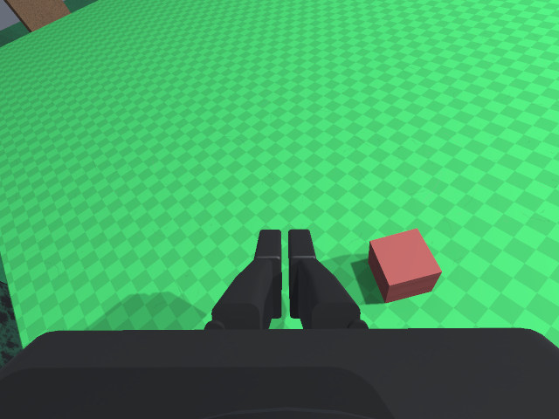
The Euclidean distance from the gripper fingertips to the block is 2.4 inches.
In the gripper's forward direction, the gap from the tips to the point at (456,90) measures 5.9 inches.
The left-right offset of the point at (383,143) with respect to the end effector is 3.0 inches to the right.
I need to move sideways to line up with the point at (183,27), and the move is 5.7 inches to the left.
